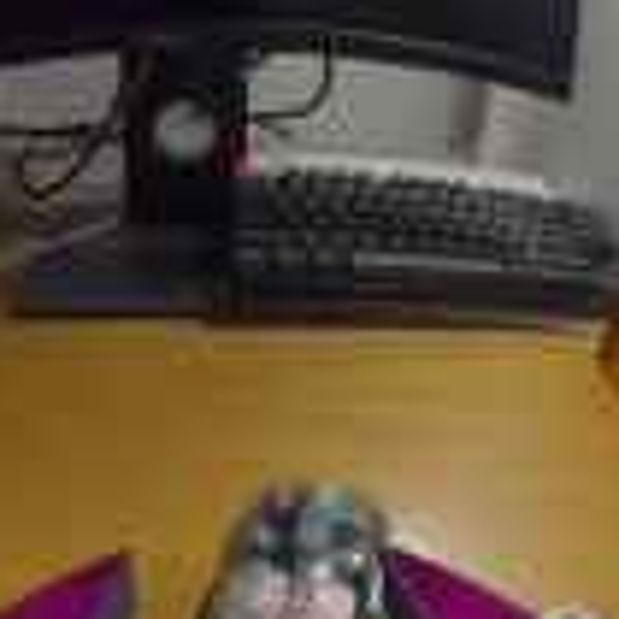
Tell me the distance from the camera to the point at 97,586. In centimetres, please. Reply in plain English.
11.6 cm, roughly.
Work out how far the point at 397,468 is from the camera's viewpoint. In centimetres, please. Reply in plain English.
Close to 25.9 cm.
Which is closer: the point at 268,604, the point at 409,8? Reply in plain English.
The point at 268,604 sits closer.
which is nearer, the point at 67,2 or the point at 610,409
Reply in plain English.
The point at 67,2, I think.
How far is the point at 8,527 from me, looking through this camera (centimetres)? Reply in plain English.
It's 19.6 cm away.
